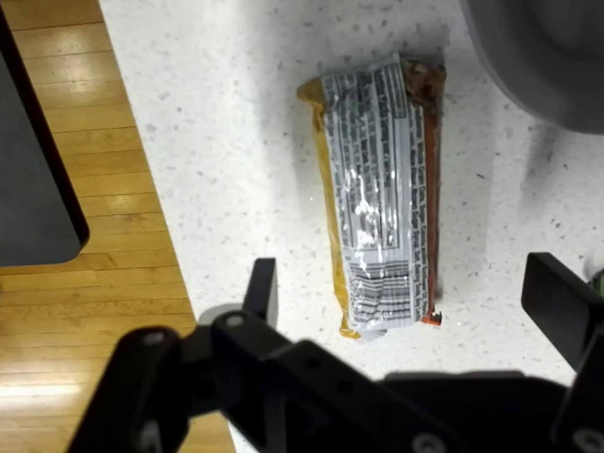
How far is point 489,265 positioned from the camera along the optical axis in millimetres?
208

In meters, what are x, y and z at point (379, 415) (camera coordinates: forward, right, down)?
(0.075, 0.013, 0.031)

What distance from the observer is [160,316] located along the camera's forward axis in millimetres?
1463

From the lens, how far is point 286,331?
0.238 meters

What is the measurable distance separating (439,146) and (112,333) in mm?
1548

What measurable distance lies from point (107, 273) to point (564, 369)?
1.346 m

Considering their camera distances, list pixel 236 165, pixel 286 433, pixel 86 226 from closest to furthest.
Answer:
pixel 286 433 < pixel 236 165 < pixel 86 226

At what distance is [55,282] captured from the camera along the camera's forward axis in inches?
55.58

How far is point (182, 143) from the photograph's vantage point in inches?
7.37

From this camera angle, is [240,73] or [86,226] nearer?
[240,73]

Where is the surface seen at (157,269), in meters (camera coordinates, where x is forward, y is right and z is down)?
(1.362, -0.423, 0.126)

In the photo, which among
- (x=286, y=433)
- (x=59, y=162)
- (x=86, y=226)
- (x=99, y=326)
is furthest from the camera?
(x=99, y=326)

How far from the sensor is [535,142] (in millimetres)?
177

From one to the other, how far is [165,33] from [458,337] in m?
0.192

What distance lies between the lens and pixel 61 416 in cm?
176.6

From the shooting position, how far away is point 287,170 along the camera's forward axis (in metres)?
0.191

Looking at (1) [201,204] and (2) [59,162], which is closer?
(1) [201,204]

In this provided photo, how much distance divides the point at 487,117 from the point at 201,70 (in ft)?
0.360

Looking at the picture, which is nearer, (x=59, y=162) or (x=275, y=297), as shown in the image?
(x=275, y=297)

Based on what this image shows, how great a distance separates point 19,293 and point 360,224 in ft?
5.137

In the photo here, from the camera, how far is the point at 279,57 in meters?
0.167

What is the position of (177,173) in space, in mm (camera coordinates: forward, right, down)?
(195, -52, -22)

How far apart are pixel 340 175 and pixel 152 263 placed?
1276 millimetres
